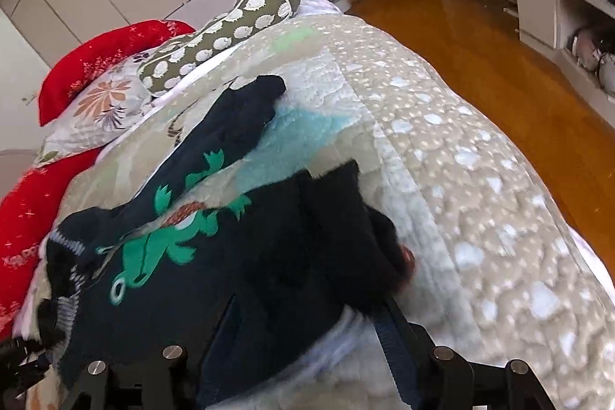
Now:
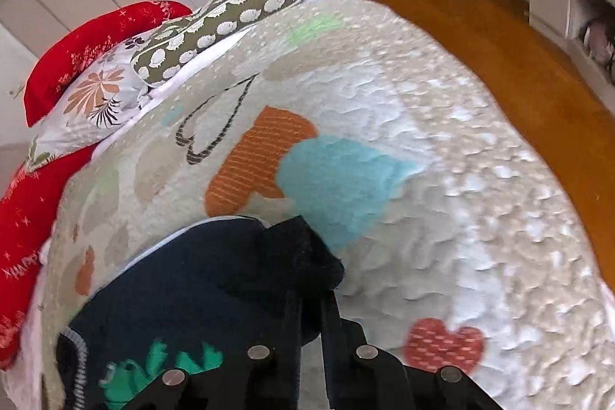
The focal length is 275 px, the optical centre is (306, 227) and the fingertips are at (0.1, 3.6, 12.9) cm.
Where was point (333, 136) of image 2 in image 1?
[286, 108]
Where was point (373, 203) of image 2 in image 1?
[308, 150]
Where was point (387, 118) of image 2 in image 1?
[332, 90]
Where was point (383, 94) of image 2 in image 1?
[331, 74]
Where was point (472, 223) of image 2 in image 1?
[398, 155]
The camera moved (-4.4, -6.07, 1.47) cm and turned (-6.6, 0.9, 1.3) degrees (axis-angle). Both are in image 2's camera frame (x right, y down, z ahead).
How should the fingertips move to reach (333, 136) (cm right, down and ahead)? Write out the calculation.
In image 1: (286, 108)
Lens distortion: too large to triangulate
Depth by eye ≈ 19.5 cm
Right of the camera ≈ 2.0 cm
Down from the camera ≈ -6.7 cm
Offset = (right, down, depth) - fingertips = (2.0, -6.7, 19.5) - (0.1, 3.6, 12.9) = (1.9, -10.3, 6.6) cm
Would closing now pinch that exact spot? no
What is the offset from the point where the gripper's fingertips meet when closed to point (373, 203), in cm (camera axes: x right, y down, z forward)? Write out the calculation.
In image 1: (308, 150)
Lens distortion: small
Without the rotation = (308, 150) rotated by (6.6, -0.9, -1.3) degrees = (301, 115)
Shift in y = 115 - 203 = -88 px
Pixels from centre = 115 - 227 = -112 px
Depth = (focal length · move down - pixels from centre · move ahead) / shift = (275 · (-6.07) - (-112) · 1.47) / (-88) = (-1669.25 - (-164.64)) / (-88) = -1504.61 / (-88) = 17.1 cm
Right of the camera ≈ 4.3 cm
Down from the camera ≈ -1.5 cm
Offset = (right, down, depth) - fingertips = (4.3, -1.5, 17.1) - (0.1, 3.6, 12.9) = (4.2, -5.1, 4.2) cm
Would closing now pinch that exact spot? no
